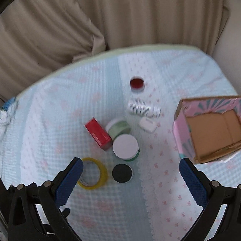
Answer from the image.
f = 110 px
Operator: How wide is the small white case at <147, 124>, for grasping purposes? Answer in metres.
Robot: The true width of the small white case at <147, 124> is 0.060 meters.
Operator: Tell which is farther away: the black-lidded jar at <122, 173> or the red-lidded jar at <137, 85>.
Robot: Of the black-lidded jar at <122, 173> and the red-lidded jar at <137, 85>, the one farther from the camera is the red-lidded jar.
